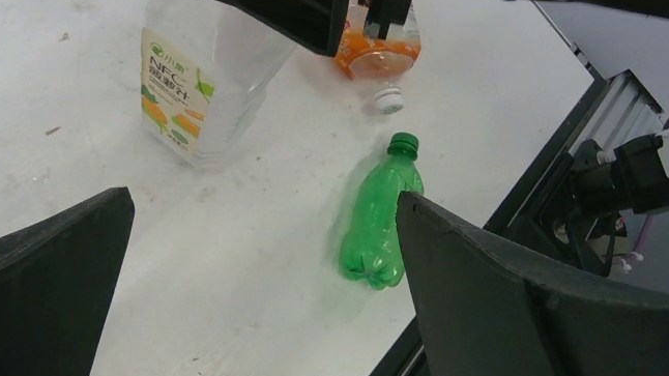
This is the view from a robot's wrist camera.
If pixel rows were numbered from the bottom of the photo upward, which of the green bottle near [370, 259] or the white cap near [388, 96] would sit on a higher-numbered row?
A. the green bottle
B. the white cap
B.
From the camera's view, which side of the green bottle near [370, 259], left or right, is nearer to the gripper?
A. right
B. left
B.
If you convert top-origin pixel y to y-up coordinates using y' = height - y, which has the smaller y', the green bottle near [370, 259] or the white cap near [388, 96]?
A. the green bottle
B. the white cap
A.
